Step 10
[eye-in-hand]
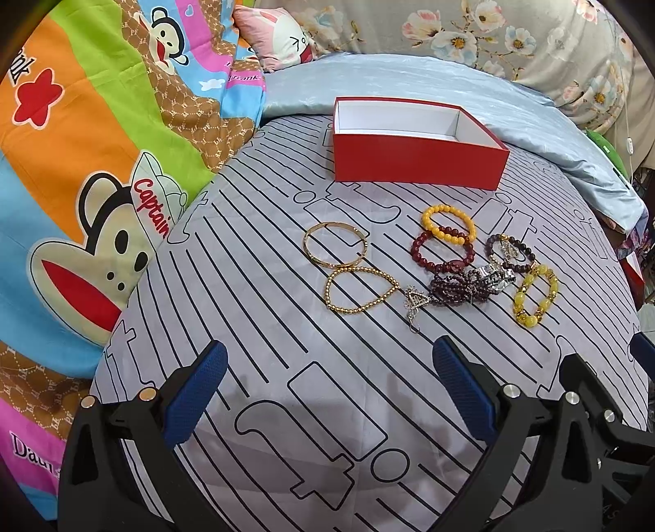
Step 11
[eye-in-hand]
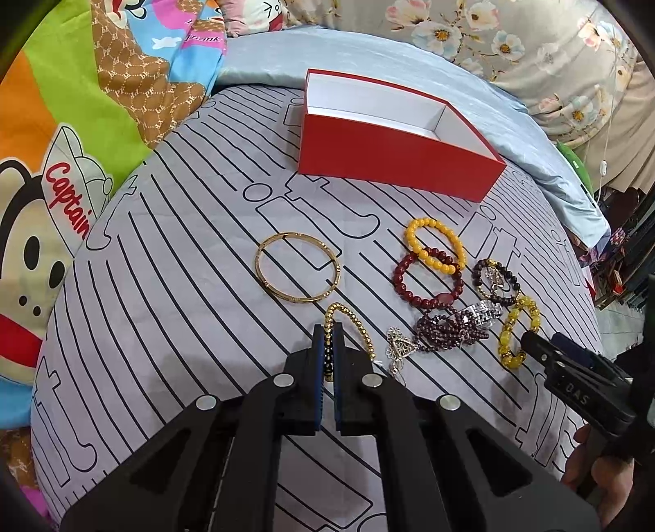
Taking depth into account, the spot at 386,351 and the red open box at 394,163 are 0.170 m apart.
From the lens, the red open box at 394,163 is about 0.223 m away.
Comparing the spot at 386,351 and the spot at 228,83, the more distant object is the spot at 228,83.
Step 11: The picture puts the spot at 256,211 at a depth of 0.197 m.
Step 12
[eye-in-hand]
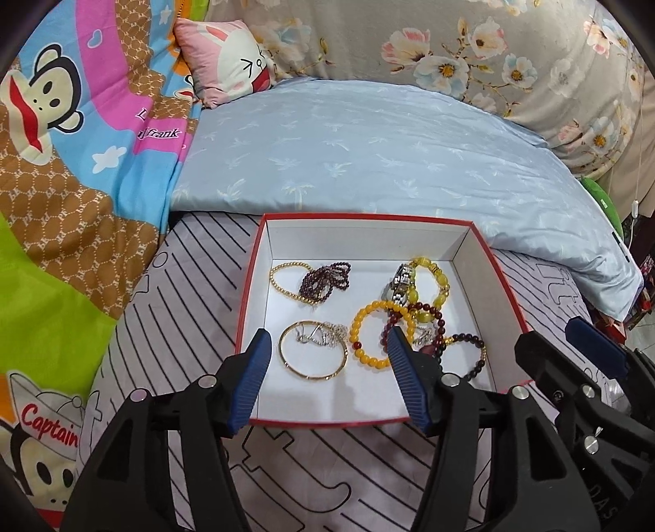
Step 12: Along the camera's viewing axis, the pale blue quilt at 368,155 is 0.384 m out.
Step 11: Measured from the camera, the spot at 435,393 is 0.146 m away.
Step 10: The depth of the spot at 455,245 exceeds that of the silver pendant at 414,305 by 0.038 m.
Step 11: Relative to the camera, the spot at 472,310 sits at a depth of 0.171 m.
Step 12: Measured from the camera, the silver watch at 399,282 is 0.235 m away.
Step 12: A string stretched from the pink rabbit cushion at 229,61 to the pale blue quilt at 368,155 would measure 0.580 m.
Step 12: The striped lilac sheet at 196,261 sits 0.268 m from the camera.
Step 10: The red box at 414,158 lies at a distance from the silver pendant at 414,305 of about 0.174 m.
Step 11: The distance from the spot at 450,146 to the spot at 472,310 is 0.151 m.
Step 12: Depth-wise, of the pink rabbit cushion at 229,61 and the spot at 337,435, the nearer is the spot at 337,435.
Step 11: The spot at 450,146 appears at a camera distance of 0.200 m.
